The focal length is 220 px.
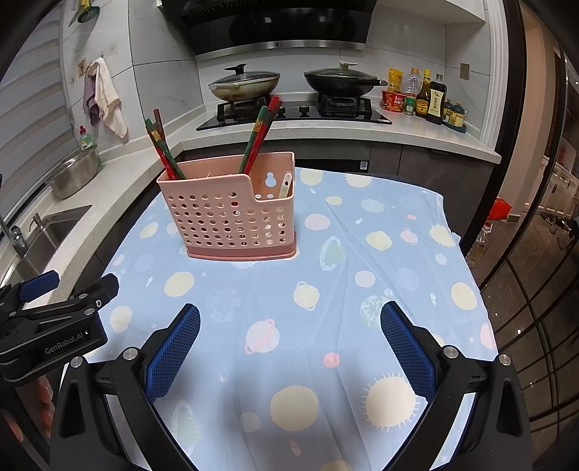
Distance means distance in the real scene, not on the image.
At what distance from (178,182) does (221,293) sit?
0.529 ft

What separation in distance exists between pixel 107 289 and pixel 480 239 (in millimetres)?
1576

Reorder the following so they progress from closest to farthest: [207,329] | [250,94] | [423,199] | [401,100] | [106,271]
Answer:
[207,329] < [106,271] < [423,199] < [250,94] < [401,100]

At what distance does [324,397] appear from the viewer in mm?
198

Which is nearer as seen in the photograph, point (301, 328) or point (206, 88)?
point (301, 328)

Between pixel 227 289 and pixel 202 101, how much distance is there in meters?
1.251

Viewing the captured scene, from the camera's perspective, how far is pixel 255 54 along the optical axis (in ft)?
2.863

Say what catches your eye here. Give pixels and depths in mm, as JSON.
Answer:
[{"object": "lidded black wok", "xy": [342, 78], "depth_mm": 672}, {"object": "lidded pan", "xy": [244, 83], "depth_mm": 702}, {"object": "pale utensil handle", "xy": [285, 186], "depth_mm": 314}]

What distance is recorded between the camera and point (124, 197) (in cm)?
43.9

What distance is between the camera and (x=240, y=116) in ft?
2.679

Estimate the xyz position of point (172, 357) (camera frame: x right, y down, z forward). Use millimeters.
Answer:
(-51, 49, 78)

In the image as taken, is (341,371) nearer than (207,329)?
Yes

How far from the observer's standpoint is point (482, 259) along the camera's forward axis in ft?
3.653

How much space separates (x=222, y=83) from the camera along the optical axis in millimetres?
703

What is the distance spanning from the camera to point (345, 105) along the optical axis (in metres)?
0.818

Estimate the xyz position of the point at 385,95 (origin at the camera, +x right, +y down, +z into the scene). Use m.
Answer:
(0.478, -0.742, 0.875)

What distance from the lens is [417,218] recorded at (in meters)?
0.403

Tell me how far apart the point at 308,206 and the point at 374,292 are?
0.711 ft
